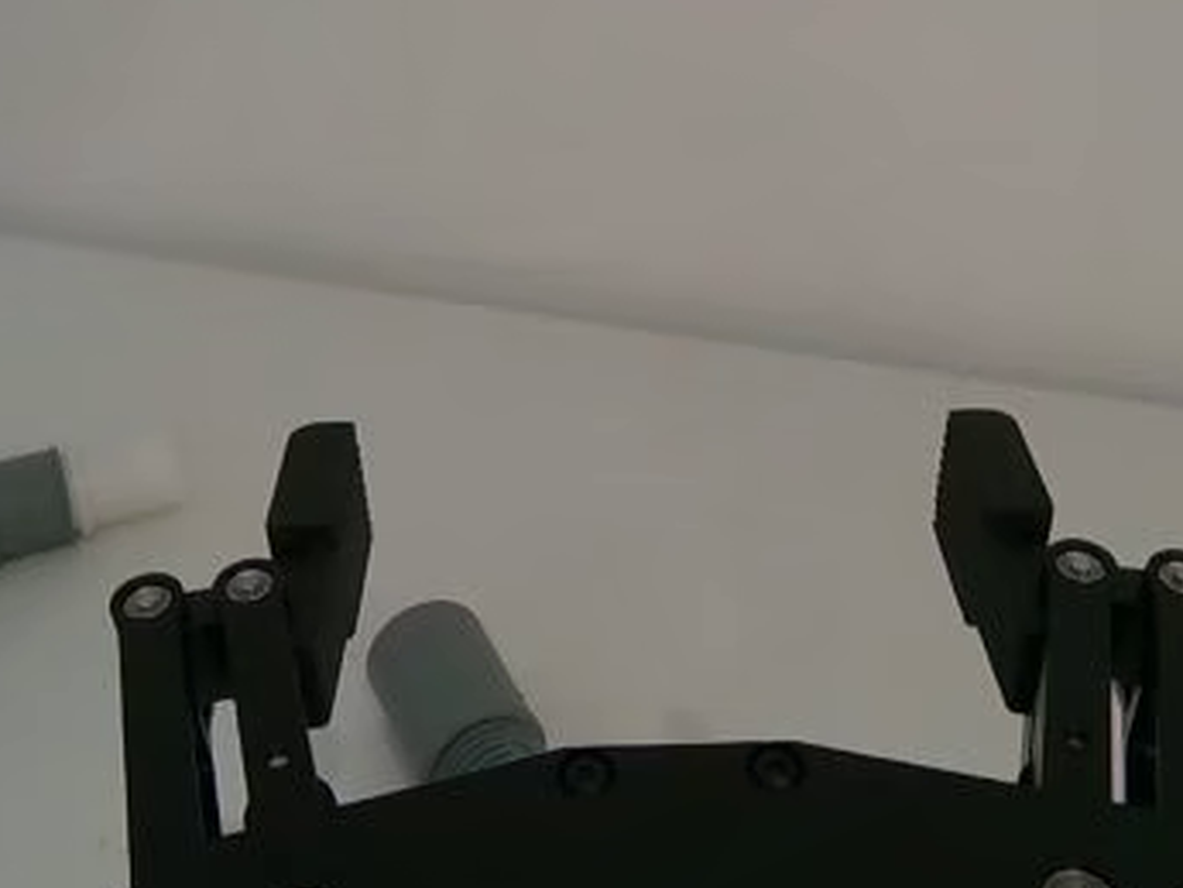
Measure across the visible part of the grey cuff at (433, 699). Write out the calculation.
Real size ≈ 2.7 cm
Endpoints: (386, 724), (505, 664)
Size in pixels = √((505 - 386)² + (724 - 664)²) = 133 px
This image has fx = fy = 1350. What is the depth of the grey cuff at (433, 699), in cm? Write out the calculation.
Distance from the camera = focal length · real size / size in pixels = 1350 · 2.7 / 133 = 27.4 cm
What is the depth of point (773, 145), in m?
0.430
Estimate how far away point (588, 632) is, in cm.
34.5
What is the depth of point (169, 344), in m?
0.455
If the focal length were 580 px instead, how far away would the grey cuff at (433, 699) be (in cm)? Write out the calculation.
Distance from the camera = focal length · real size / size in pixels = 580 · 2.7 / 133 = 11.8 cm
